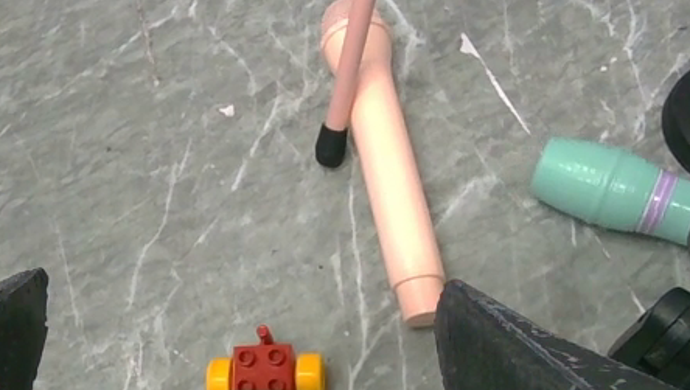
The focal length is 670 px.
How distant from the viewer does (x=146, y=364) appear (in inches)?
15.21

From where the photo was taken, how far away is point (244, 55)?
0.511 meters

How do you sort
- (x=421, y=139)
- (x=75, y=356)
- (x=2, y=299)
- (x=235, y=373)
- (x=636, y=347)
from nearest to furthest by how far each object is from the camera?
(x=2, y=299) < (x=636, y=347) < (x=235, y=373) < (x=75, y=356) < (x=421, y=139)

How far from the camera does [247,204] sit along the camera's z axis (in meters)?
0.440

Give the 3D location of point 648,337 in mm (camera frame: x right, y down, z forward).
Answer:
(85, 41, 199)

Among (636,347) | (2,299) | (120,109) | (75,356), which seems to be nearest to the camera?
(2,299)

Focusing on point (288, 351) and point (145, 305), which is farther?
point (145, 305)

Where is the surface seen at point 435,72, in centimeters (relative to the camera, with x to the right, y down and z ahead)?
(6.2, -8.6, 48.6)

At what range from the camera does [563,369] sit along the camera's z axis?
0.314 ft

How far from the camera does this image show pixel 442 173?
44.1 centimetres

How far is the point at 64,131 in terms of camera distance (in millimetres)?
487

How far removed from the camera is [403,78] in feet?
1.588

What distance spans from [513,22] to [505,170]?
0.423 feet

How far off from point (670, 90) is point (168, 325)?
1.163 ft

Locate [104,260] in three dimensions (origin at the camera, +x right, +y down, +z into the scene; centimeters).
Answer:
(-15.8, 4.3, 42.5)

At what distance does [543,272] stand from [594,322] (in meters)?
0.038

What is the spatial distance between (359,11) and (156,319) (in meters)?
0.222

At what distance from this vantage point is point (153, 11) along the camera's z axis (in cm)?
54.8

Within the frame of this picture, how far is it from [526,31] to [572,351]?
1.403 feet

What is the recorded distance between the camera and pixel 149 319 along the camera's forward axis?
40.1 centimetres

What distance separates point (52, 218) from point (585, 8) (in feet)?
1.335

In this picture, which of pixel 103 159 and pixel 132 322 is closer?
pixel 132 322
